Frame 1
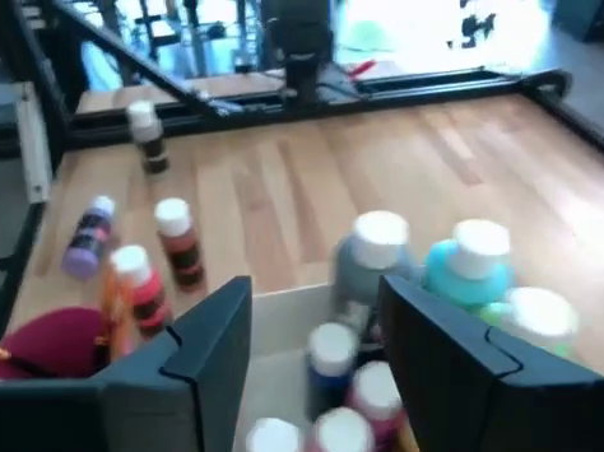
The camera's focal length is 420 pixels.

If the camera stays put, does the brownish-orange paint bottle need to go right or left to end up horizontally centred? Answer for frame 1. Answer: right
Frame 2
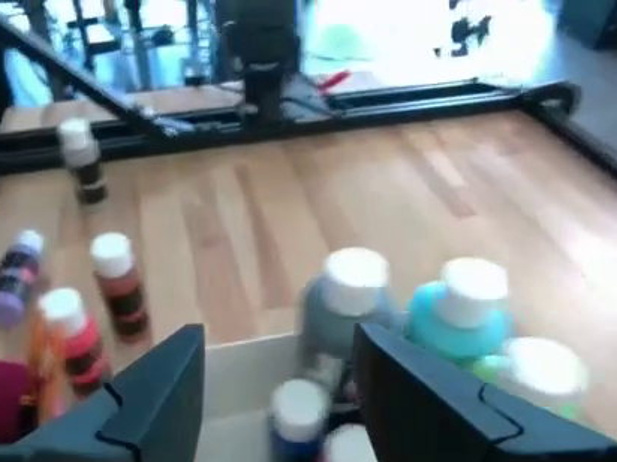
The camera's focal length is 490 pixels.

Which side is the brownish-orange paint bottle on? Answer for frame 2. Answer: left
